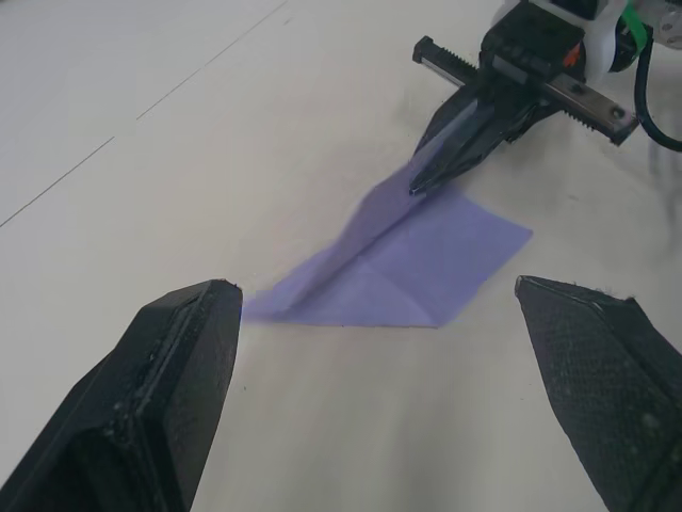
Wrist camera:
depth reading for the paper at column 404, row 261 (millimetres):
219
measured depth of point column 305, row 179 (millimetres):
266
closest between point column 169, row 328 and point column 358, row 481:
point column 169, row 328
farthest of point column 603, row 456 and point column 512, row 110:
point column 512, row 110
point column 203, row 309 depth value (millimetres):
74
camera-to-point column 605, row 385 distance (millimetres):
68
